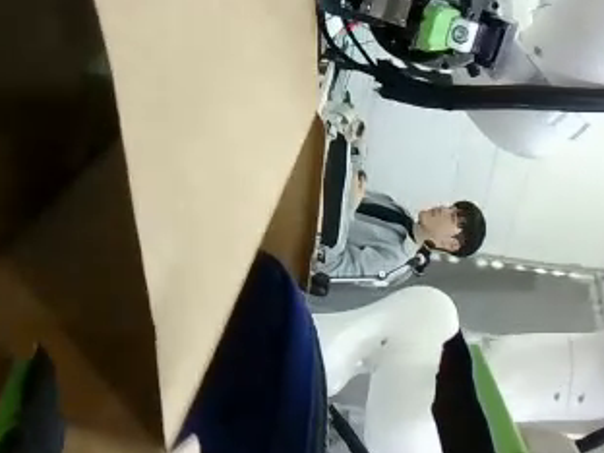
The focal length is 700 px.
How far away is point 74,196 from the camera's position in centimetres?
26.1

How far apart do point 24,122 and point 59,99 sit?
0.026 metres

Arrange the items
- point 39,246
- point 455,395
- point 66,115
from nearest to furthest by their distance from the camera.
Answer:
1. point 455,395
2. point 39,246
3. point 66,115

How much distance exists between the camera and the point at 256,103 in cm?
22.6

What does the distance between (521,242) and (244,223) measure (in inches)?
154.58

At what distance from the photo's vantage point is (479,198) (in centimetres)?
377.0

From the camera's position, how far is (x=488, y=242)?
12.987 ft

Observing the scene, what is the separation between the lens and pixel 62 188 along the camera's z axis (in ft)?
0.878

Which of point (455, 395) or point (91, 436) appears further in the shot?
point (91, 436)

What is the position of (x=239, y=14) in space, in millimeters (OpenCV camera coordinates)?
(-18, -61, 197)

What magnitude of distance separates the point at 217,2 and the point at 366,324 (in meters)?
0.720

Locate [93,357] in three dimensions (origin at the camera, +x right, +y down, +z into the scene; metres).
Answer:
(-0.055, 0.036, 0.180)

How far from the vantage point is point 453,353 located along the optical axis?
14.3 centimetres

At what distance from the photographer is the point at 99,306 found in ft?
0.652

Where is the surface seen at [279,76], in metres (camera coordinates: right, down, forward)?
(-0.008, -0.055, 0.256)

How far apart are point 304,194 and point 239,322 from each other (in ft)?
0.270

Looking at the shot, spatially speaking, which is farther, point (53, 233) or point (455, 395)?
point (53, 233)

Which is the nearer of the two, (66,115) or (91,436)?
(91,436)

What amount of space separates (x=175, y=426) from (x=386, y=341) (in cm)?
70.3

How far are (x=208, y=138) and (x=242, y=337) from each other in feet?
0.548

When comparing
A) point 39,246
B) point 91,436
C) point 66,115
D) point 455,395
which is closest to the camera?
point 455,395

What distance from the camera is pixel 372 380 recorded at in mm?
836

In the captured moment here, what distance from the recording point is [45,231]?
0.784 ft
